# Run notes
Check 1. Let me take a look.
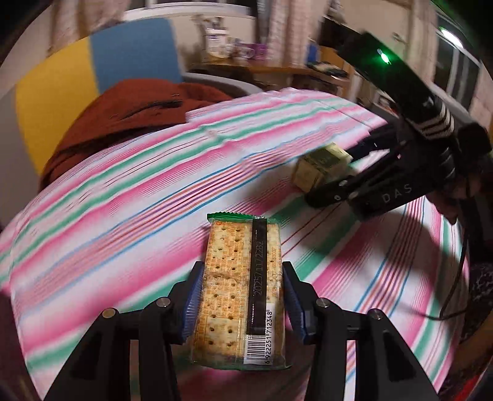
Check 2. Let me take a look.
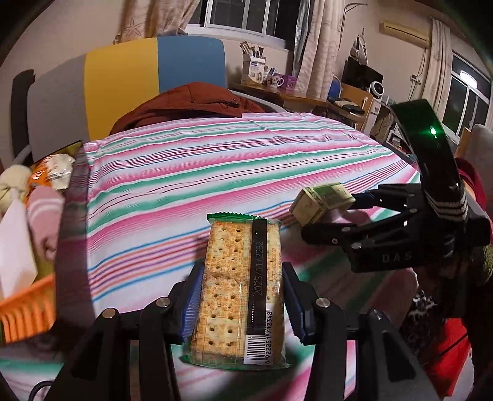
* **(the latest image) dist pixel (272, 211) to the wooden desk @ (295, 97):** 98 centimetres
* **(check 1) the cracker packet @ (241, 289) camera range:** 10 centimetres
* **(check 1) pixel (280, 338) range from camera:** 8 centimetres
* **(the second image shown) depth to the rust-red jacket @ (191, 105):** 41 centimetres
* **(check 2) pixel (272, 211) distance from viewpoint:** 20 centimetres
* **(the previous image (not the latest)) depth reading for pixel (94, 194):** 17 centimetres
